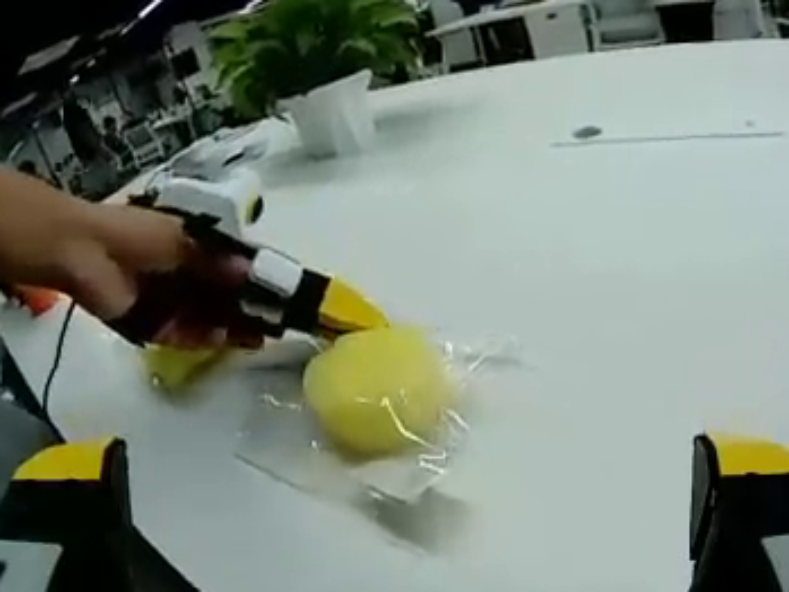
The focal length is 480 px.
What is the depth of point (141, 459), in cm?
28.6
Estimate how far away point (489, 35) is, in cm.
362.8
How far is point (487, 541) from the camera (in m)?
0.181
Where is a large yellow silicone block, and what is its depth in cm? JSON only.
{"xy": [378, 389], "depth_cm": 23.8}
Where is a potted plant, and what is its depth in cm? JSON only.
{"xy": [304, 53], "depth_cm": 72.6}
